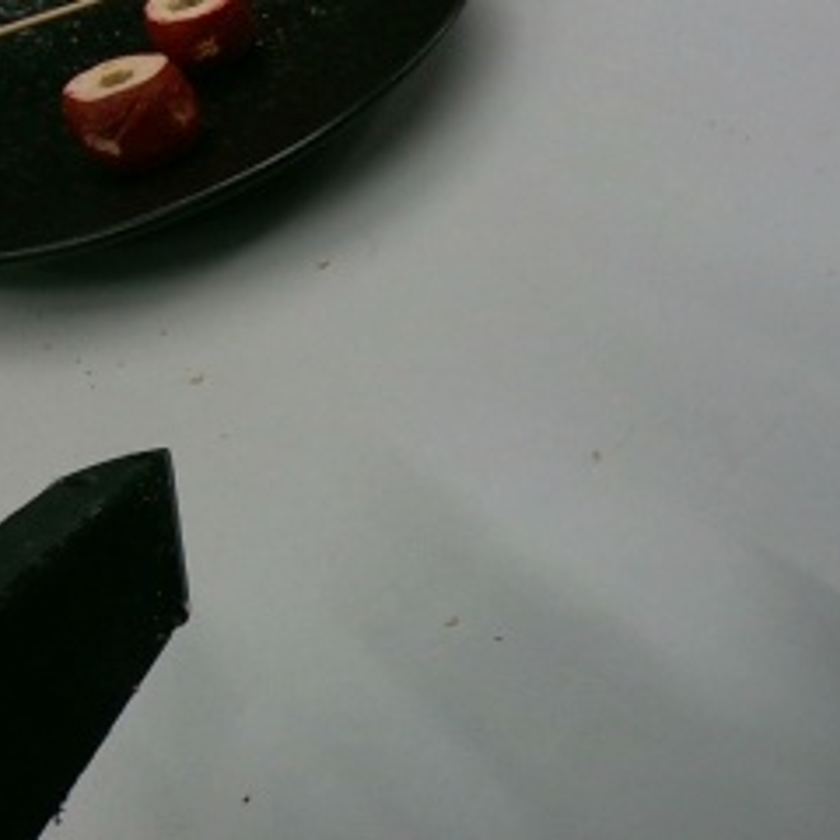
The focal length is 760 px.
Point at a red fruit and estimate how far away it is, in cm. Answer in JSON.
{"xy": [131, 113], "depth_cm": 17.9}
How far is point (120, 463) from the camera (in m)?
0.082
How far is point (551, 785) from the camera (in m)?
0.106
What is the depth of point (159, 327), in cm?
17.5
